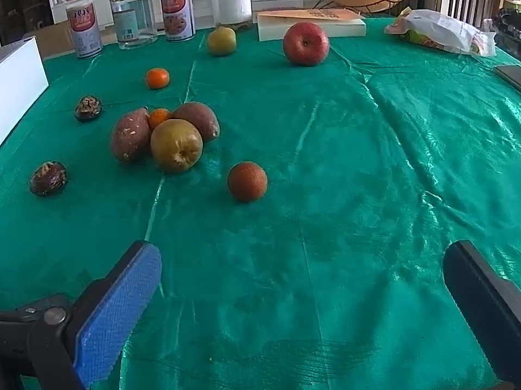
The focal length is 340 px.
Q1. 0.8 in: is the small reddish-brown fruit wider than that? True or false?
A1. True

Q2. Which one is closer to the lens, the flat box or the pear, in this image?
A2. pear

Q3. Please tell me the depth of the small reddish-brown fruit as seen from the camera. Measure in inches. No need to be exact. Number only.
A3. 10

